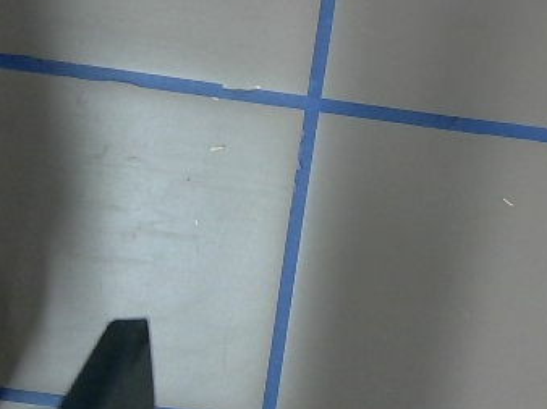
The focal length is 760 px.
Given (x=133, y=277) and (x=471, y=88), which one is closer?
(x=471, y=88)

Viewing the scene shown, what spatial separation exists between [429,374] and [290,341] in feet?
0.336

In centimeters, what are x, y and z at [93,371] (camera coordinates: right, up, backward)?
(-2.9, -2.7, -12.7)

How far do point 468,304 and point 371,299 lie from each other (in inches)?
2.72

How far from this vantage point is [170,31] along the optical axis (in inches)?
19.93

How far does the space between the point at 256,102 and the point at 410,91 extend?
0.105 m

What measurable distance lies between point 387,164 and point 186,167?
0.452 feet

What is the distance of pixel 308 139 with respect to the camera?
20.34 inches

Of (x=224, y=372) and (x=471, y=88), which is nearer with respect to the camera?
(x=471, y=88)

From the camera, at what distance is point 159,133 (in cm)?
52.0

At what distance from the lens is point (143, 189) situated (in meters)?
0.527

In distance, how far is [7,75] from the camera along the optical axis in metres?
0.515

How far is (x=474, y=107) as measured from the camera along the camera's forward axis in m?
0.508

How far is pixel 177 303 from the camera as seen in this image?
1.777 feet

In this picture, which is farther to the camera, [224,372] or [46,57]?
[224,372]

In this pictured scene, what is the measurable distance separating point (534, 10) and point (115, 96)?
0.948 feet

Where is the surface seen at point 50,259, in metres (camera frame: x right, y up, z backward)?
(-0.153, -0.037, -0.538)

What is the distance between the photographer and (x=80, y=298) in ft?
1.780

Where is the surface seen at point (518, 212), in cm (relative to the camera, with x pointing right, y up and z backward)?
(17.1, -0.6, -52.0)

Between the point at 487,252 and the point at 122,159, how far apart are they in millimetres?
262

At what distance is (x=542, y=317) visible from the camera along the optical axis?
53.4 centimetres
